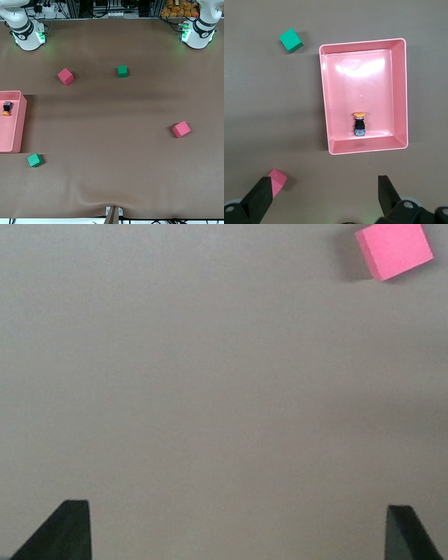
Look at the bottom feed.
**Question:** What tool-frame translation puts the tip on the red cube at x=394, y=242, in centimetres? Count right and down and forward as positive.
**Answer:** 14.1, -13.5, 38.4

